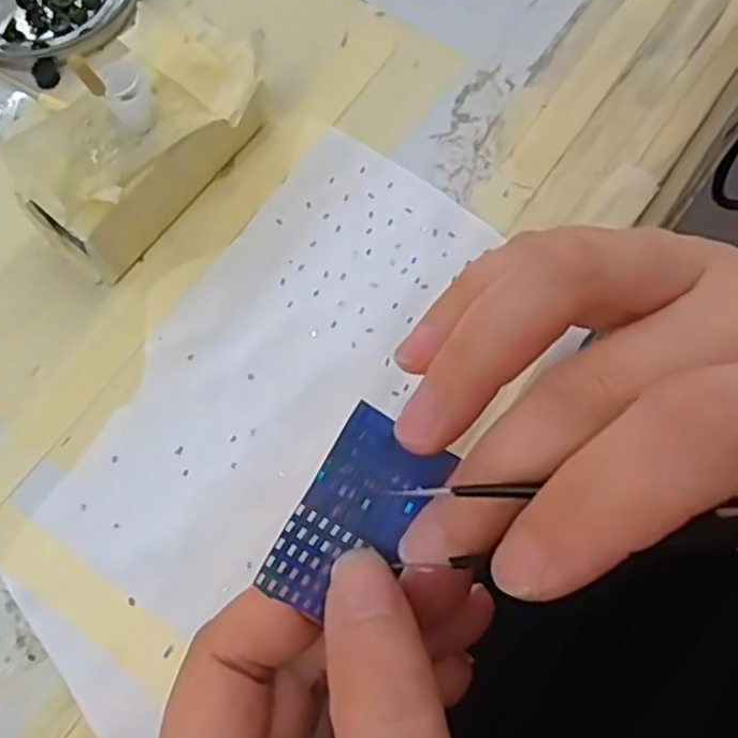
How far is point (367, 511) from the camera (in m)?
0.151
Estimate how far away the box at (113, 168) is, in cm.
22.4
